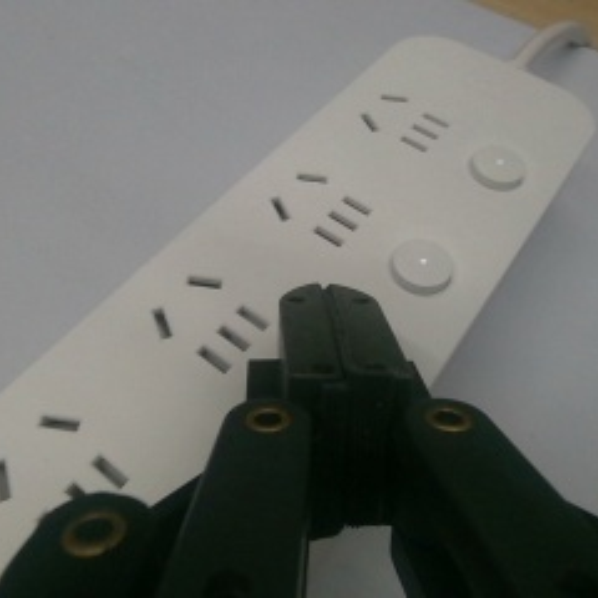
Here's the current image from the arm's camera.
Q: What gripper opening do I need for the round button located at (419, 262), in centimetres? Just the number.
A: 1.4
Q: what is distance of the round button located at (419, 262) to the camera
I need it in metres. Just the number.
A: 0.126
